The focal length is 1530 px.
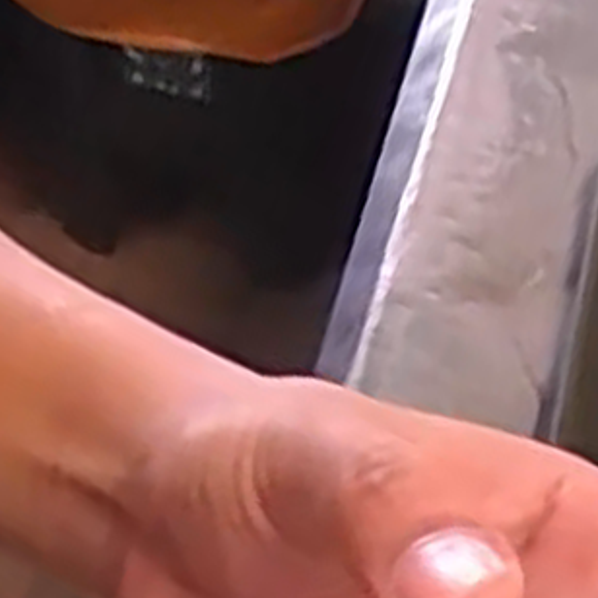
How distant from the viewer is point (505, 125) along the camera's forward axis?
849 millimetres

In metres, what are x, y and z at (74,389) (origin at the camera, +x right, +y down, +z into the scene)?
(-0.049, 0.020, 0.335)

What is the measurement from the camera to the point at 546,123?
0.859m

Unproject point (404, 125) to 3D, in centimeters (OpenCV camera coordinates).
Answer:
(6.1, -10.0, 87.7)

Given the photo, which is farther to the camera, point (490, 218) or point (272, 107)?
point (272, 107)

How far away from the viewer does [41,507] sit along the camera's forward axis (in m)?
0.334

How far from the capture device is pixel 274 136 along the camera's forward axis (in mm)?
1451

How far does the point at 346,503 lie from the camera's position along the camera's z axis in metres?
0.233

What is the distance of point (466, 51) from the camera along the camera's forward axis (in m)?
0.892

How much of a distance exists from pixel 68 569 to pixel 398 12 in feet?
3.748

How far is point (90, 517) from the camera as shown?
1.068 ft

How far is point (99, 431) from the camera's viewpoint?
0.323 m

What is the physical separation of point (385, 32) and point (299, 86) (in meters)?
0.097

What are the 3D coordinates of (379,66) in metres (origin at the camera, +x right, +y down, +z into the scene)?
(0.075, -0.216, 1.418)

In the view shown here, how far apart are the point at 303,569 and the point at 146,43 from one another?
3.816 feet

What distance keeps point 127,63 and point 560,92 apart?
683mm

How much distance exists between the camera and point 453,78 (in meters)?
0.881

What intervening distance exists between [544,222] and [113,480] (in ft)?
1.693

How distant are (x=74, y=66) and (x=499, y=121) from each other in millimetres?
720
